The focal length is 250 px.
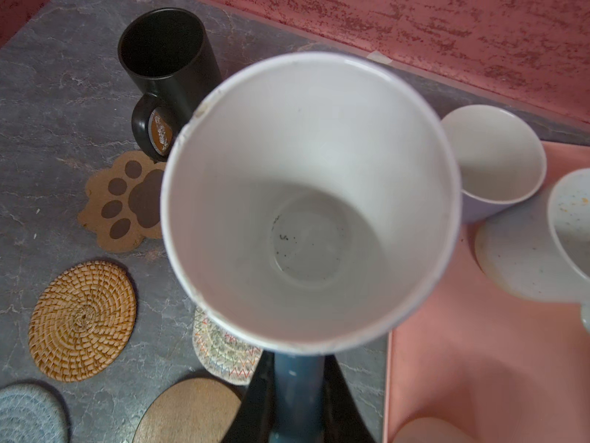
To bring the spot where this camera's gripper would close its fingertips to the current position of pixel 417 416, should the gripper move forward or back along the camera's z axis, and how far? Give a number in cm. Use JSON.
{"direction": "forward", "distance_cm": 13.0}

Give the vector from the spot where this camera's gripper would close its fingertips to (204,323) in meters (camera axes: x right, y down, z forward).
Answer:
(-0.088, 0.047, 0.153)

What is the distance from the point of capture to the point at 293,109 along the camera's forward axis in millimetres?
86

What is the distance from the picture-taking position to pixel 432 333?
0.244 meters

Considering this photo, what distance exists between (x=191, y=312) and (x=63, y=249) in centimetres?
16.6

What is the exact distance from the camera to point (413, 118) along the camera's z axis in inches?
2.81

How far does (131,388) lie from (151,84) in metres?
0.264

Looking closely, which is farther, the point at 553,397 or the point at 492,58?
the point at 492,58

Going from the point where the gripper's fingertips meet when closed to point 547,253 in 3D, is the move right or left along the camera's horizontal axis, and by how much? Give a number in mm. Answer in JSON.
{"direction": "right", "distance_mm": 180}

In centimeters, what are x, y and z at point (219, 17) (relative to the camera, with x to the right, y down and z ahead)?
(-11.7, -29.8, 37.8)

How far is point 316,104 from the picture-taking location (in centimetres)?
8.4

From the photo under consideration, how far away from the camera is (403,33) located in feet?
1.081

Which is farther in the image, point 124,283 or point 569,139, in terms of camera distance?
point 569,139

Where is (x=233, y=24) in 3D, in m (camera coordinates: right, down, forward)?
(-0.094, -0.283, 0.373)

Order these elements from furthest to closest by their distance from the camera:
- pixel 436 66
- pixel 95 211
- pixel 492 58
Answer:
1. pixel 436 66
2. pixel 492 58
3. pixel 95 211

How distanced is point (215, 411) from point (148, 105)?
0.864 feet

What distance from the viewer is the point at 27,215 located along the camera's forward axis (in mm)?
291

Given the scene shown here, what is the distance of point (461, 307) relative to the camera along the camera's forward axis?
250 mm

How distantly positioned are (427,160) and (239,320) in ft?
0.218

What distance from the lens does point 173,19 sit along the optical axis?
0.236 m

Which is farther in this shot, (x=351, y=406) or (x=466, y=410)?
(x=466, y=410)

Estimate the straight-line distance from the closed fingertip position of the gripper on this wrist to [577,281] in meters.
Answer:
0.206

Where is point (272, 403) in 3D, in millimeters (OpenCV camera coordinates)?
(-6, 44, 66)

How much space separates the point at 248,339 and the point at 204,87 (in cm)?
24.4

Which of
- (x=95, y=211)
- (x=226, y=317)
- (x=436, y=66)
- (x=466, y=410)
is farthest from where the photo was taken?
(x=436, y=66)

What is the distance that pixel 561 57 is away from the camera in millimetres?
282

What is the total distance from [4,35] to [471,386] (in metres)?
0.804
